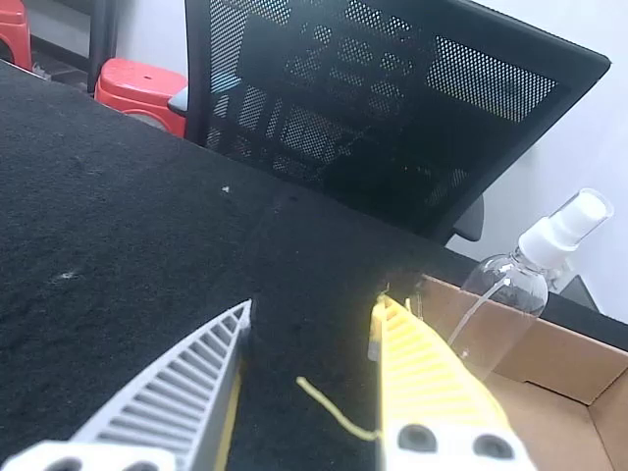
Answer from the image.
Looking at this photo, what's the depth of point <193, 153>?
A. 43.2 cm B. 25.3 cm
A.
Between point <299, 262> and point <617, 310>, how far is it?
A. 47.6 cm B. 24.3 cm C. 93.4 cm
C.
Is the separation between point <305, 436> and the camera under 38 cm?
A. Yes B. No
A.
